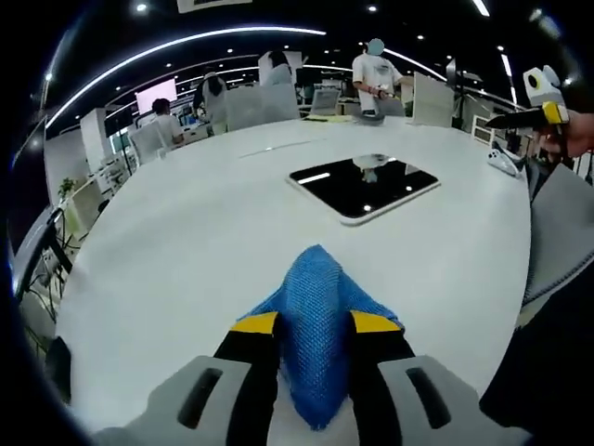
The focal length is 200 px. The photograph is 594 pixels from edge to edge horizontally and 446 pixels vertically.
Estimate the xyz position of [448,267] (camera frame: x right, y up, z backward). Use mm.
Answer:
(135, -38, -151)

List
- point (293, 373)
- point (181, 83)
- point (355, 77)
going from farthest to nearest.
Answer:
point (181, 83)
point (355, 77)
point (293, 373)

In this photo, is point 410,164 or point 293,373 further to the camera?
point 410,164

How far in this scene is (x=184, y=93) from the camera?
4.021 m

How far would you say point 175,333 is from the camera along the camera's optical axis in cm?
11.4

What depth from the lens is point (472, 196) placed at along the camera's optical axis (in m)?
0.255

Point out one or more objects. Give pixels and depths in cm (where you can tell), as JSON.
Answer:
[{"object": "blue cleaning cloth", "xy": [316, 301], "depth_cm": 10.8}, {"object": "mirror", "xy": [364, 186]}]

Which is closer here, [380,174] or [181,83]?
[380,174]

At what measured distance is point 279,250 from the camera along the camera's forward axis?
0.186 meters

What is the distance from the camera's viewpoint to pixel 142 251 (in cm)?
19.2

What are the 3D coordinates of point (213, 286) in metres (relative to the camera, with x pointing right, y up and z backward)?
(-0.084, -0.052, -0.153)

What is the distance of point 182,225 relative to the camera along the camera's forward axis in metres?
0.232

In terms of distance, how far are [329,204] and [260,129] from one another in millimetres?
767

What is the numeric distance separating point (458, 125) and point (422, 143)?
67.96 inches

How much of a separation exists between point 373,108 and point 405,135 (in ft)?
3.516

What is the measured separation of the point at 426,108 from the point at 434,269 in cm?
136.2

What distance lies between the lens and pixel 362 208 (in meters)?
0.226

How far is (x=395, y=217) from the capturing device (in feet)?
0.711
